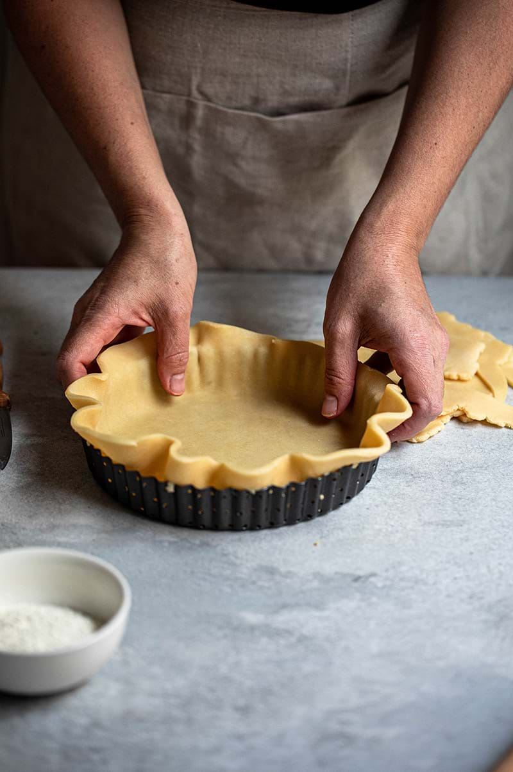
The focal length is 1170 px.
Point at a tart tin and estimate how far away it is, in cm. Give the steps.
Position in the image: (228, 498)
Opposite edges: (94, 477), (351, 498)
Size in the image = sqrt((351 - 94)^2 + (498 - 477)^2) = 258 px
True size ≈ 18.8 cm
Depth = focal length * true size / size in the image = 1170 * 18.8 / 258 = 85.3 cm
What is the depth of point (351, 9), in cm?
117.1
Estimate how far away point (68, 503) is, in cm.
88.5
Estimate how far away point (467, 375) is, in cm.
104.6
